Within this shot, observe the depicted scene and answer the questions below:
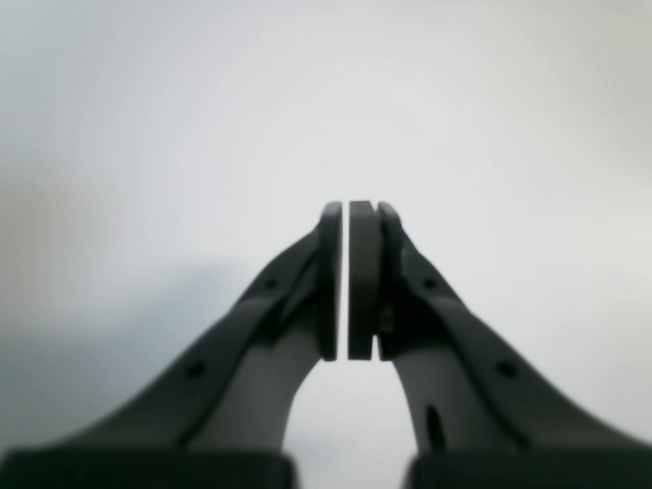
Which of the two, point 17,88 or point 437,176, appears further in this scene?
point 17,88

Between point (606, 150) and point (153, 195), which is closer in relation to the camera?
point (606, 150)

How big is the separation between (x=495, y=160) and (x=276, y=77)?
136 mm

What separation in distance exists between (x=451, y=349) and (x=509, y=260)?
13.4 centimetres

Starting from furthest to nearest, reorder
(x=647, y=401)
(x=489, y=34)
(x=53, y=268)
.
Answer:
(x=53, y=268) → (x=489, y=34) → (x=647, y=401)

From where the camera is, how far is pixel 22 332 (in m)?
0.25

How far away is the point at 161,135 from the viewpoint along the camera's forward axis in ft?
0.79

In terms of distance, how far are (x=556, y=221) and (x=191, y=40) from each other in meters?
0.24

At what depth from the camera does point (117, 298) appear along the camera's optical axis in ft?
0.77

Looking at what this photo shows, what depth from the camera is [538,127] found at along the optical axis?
18.5cm

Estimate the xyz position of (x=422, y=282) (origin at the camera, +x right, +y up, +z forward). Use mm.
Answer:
(23, -9, 84)

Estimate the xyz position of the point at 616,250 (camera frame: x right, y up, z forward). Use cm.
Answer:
(14.2, -0.3, 16.8)

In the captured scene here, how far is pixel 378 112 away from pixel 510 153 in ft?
0.25

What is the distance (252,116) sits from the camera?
0.744 feet

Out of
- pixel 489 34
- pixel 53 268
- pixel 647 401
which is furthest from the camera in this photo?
pixel 53 268

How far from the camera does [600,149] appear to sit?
0.18 metres

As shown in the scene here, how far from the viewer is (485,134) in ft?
0.63

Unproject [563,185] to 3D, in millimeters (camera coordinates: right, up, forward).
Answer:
(121, 30, 179)

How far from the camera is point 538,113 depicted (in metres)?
0.19

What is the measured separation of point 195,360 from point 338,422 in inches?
5.81

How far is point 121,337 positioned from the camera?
0.755ft

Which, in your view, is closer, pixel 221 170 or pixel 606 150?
pixel 606 150

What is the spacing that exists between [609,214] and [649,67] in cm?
8.0
